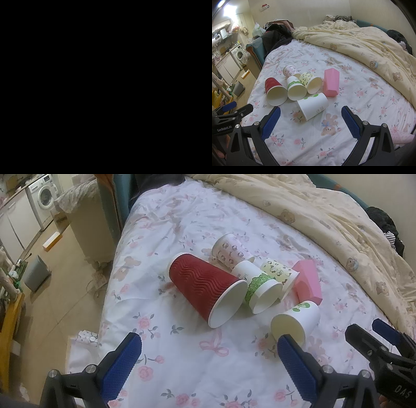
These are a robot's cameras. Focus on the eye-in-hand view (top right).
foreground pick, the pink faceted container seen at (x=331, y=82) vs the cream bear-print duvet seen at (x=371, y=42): The pink faceted container
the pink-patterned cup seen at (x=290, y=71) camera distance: 331 mm
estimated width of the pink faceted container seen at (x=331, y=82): 56 mm
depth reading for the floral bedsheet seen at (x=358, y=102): 242 mm
